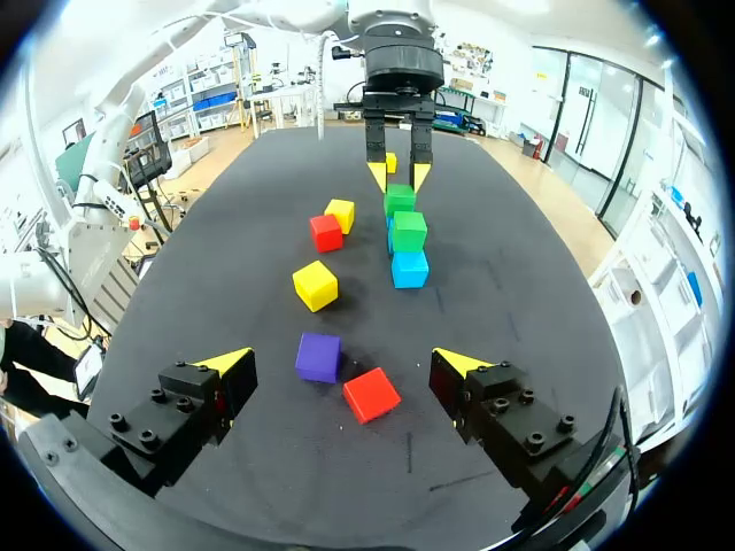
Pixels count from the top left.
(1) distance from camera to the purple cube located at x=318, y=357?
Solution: About 16.8 centimeters
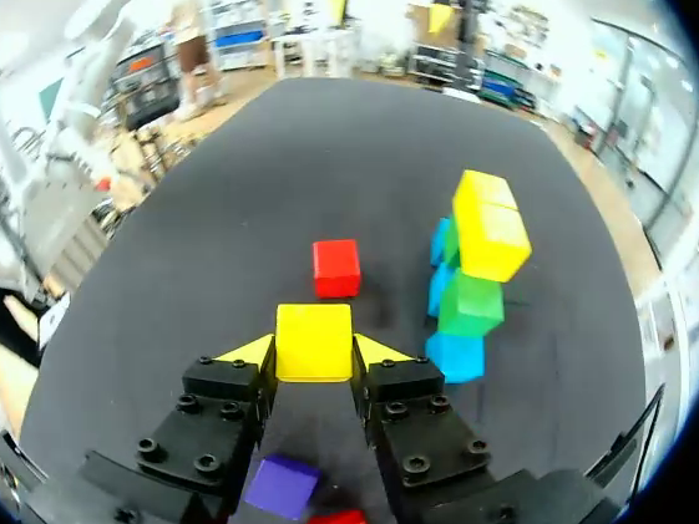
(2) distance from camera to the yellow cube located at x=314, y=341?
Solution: About 10.3 centimeters
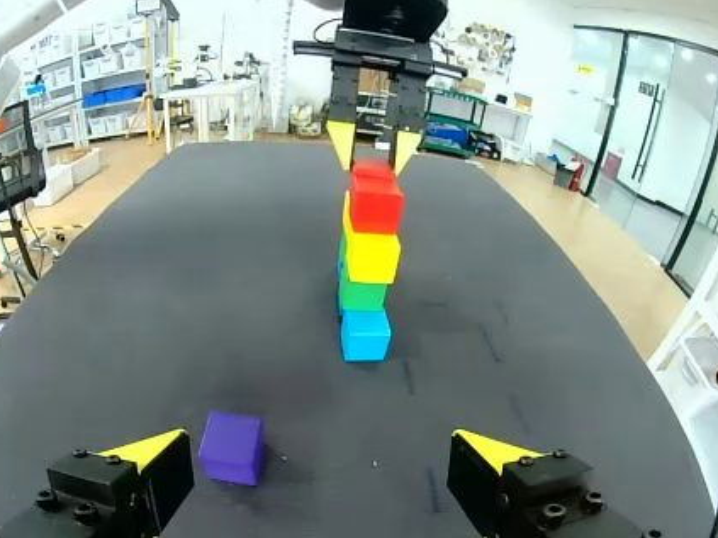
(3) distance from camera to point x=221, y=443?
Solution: About 16.0 centimeters
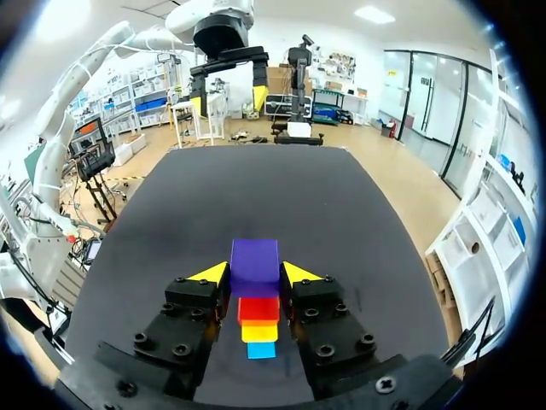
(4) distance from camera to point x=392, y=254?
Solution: About 26.7 centimeters
